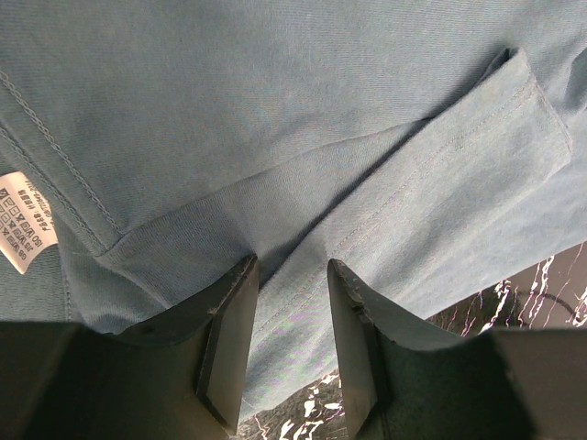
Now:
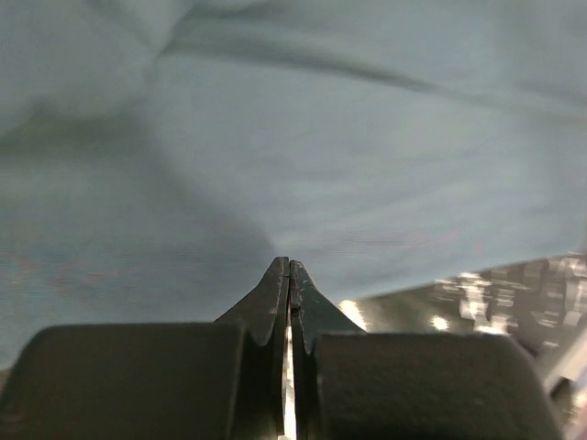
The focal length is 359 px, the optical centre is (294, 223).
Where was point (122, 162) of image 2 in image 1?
out of view
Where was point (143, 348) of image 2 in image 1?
on the gripper
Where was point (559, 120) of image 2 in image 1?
out of view
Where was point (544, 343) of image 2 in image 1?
out of view
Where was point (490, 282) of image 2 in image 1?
out of view
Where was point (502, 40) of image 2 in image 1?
out of view
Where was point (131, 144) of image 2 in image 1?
out of view
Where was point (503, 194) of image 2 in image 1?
out of view
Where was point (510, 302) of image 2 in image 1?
out of view
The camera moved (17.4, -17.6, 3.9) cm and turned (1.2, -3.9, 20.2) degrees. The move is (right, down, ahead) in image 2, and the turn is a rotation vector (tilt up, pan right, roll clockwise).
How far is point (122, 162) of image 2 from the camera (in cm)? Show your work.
Same point in image 1: out of view, so can't triangulate
Depth by eye ≈ 12.8 cm
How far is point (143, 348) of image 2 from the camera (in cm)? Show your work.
Same point in image 1: it moves with the camera, so can't triangulate
Depth by eye ≈ 3.3 cm
